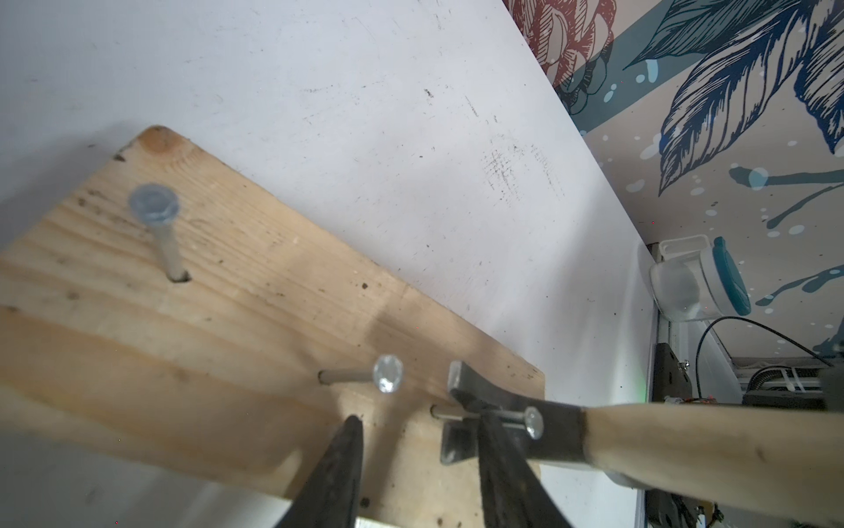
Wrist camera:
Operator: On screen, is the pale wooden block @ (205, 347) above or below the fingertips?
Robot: The pale wooden block @ (205, 347) appears above the fingertips in the picture.
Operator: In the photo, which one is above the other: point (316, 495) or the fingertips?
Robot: In the photo, the fingertips are above point (316, 495).
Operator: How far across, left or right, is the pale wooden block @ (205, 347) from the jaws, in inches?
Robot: For the fingers to line up with the pale wooden block @ (205, 347), the hand should shift 2.4 inches left.
